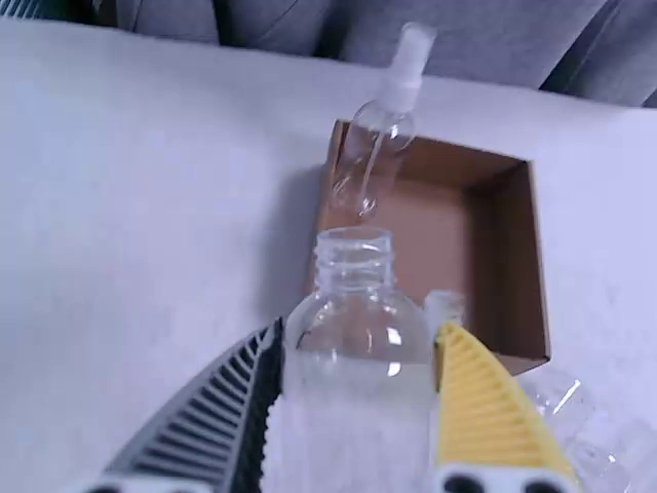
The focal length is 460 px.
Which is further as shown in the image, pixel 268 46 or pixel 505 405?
pixel 268 46

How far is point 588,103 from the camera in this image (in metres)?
0.466

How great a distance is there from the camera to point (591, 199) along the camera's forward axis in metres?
0.406

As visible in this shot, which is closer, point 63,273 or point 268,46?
point 63,273

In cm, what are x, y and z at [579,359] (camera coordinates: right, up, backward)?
(17.7, -8.1, -33.1)

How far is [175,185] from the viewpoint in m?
0.340

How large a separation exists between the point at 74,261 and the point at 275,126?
180mm

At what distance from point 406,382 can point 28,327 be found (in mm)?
264

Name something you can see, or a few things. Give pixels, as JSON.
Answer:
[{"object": "clear bottle", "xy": [354, 309]}]

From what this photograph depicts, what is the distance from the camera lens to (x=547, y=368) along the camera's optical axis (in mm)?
325

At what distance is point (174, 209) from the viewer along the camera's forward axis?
331 mm

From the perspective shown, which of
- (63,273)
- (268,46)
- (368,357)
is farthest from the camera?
(268,46)

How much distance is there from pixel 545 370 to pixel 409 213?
15.1cm

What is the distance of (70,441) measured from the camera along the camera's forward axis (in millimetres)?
261

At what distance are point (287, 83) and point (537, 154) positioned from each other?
9.24 inches

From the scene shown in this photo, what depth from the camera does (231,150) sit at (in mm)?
364

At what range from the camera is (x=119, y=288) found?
0.300m

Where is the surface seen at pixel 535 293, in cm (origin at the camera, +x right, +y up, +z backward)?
(13.9, -3.2, -31.6)
